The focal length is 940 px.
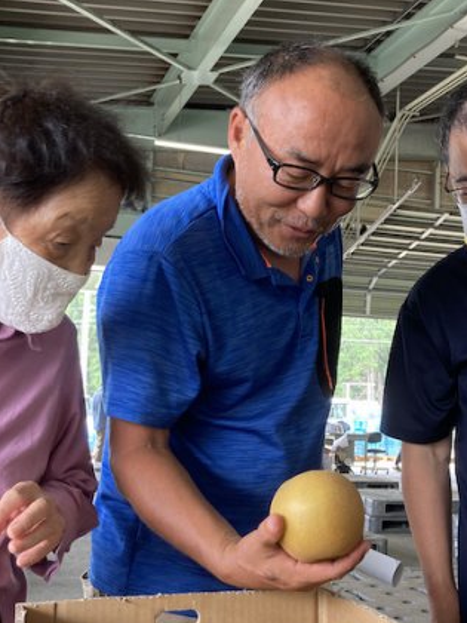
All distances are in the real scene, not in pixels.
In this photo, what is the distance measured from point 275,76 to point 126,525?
0.78m

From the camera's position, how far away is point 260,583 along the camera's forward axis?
1223 millimetres

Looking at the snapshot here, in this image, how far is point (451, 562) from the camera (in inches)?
76.4

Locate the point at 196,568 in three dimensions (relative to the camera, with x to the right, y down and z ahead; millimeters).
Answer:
(-62, 429, 1552)

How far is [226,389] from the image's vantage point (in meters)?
1.55

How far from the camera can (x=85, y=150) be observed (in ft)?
4.19

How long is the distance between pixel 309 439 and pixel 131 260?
17.2 inches

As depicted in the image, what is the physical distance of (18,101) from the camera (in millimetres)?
1314

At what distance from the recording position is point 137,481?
140 centimetres

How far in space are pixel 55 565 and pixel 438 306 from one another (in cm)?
96

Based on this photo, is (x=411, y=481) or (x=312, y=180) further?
(x=411, y=481)

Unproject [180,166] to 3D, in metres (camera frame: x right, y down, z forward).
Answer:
(-0.64, -1.75, 11.48)

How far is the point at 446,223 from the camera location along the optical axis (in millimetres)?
12821

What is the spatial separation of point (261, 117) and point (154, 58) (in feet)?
26.3

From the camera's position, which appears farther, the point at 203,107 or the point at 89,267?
the point at 203,107

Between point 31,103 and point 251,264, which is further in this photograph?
point 251,264

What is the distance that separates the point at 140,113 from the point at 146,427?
355 inches

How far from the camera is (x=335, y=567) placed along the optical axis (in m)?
1.16

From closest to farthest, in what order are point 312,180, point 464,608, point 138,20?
point 312,180 < point 464,608 < point 138,20

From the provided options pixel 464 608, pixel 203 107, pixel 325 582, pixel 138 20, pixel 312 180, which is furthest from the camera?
pixel 203 107

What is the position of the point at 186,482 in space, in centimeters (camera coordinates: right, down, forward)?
(-7, 25, 137)

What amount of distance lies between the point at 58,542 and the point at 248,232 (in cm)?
59

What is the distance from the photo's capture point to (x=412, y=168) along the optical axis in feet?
38.3
